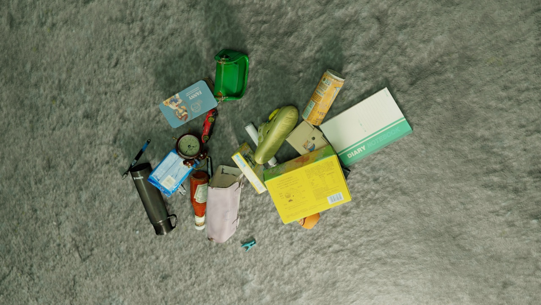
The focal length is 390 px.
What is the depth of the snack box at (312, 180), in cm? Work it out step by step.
Opposite edges: (271, 197), (342, 170)
Actual span parallel to the image plane ≈ 21.5 cm
Span in pixels = sqrt((342 - 271)^2 + (197 - 170)^2) = 76 px
Distance from the camera = focal length * actual span / span in pixels = 390 * 21.5 / 76 = 110.3 cm
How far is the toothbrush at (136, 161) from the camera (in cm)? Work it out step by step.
Opposite edges: (150, 139), (122, 179)
Actual span parallel to the image plane ≈ 15.8 cm
Span in pixels = sqrt((150 - 122)^2 + (179 - 139)^2) = 49 px
Distance from the camera = focal length * actual span / span in pixels = 390 * 15.8 / 49 = 125.8 cm
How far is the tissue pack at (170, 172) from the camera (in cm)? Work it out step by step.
Opposite edges: (197, 160), (167, 197)
Actual span parallel to the image plane ≈ 14.7 cm
Span in pixels = sqrt((197 - 167)^2 + (197 - 160)^2) = 48 px
Distance from the camera = focal length * actual span / span in pixels = 390 * 14.7 / 48 = 119.4 cm
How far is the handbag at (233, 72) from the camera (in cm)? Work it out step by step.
Opposite edges: (231, 49), (230, 100)
Actual span parallel to the image plane ≈ 13.6 cm
Span in pixels = sqrt((231 - 230)^2 + (100 - 49)^2) = 51 px
Distance from the camera = focal length * actual span / span in pixels = 390 * 13.6 / 51 = 104.0 cm
